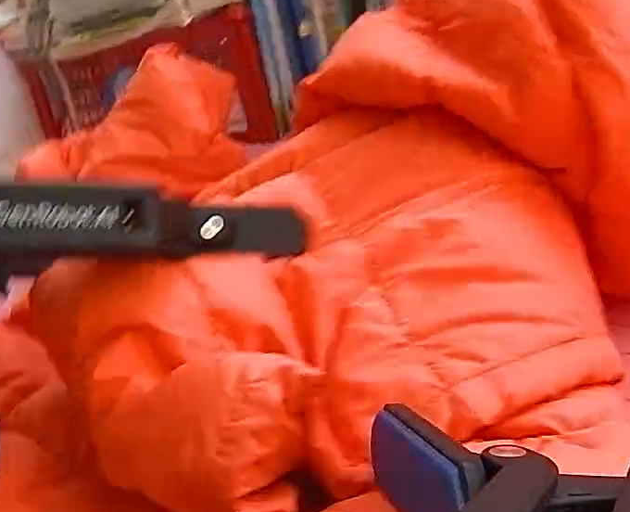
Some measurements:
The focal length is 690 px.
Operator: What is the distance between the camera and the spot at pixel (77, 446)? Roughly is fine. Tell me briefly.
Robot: From the viewpoint of this photo, the spot at pixel (77, 446) is 23 centimetres away.
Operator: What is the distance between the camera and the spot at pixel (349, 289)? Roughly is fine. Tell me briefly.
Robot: From the viewpoint of this photo, the spot at pixel (349, 289) is 20 centimetres away.
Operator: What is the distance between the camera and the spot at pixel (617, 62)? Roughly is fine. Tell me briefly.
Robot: From the viewpoint of this photo, the spot at pixel (617, 62) is 20 centimetres away.
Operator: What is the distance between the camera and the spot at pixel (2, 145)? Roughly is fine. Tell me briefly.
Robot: From the viewpoint of this photo, the spot at pixel (2, 145) is 81 centimetres away.
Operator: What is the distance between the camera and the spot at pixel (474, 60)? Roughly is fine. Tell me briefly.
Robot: From the viewpoint of this photo, the spot at pixel (474, 60) is 23 centimetres away.
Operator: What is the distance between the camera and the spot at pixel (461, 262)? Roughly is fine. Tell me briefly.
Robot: From the viewpoint of this photo, the spot at pixel (461, 262) is 20 centimetres away.
